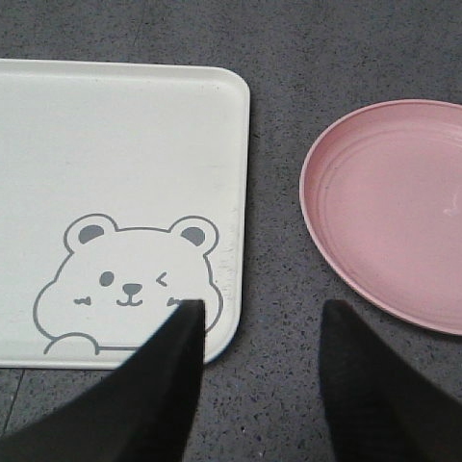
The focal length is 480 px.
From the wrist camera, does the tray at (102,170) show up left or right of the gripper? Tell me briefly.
It's left for the tray at (102,170).

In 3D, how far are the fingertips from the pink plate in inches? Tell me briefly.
Approximately 10.4 inches.

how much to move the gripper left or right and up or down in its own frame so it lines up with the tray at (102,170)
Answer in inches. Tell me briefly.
Move 4.7 inches left and 1.1 inches down.

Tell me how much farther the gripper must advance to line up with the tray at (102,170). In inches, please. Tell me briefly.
Around 9.9 inches forward.

